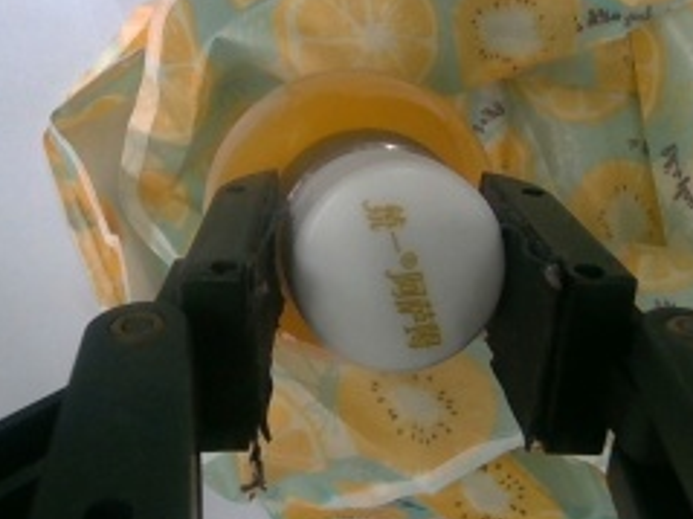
Question: Would you mind estimating how wide the white cap at 395,259 is?
A: 3.1 centimeters
B: 1.5 centimeters
Answer: A

Question: Between the white cap at 395,259 and the cloth at 656,4, which is further from where the shot was taken?
A: the cloth
B: the white cap
Answer: A

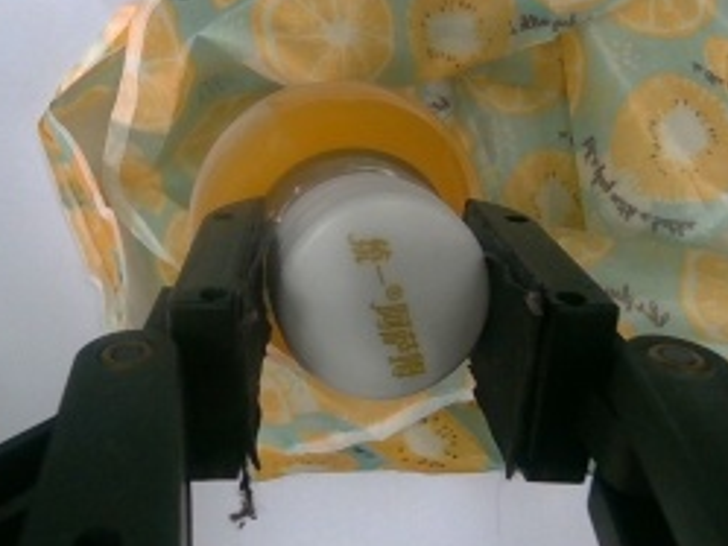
Question: Between the cloth at 627,30 and the white cap at 381,284, which is further from where the shot was taken?
A: the white cap
B: the cloth
Answer: B

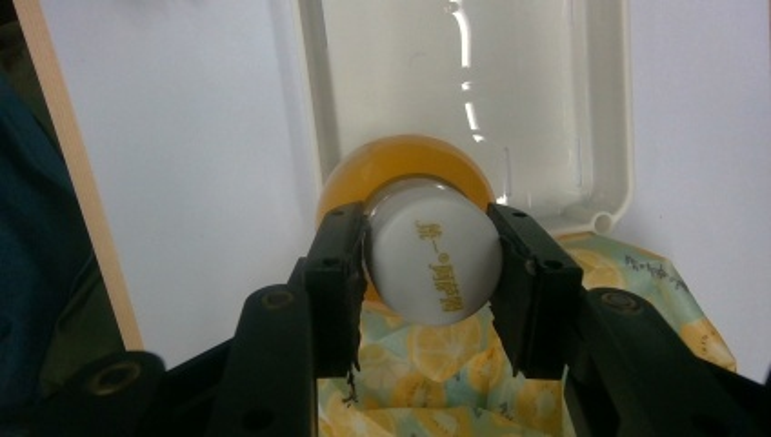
Question: Between the cloth at 435,399 and the bottle at 442,210, which is further from where the shot was taken?
A: the bottle
B: the cloth
Answer: B

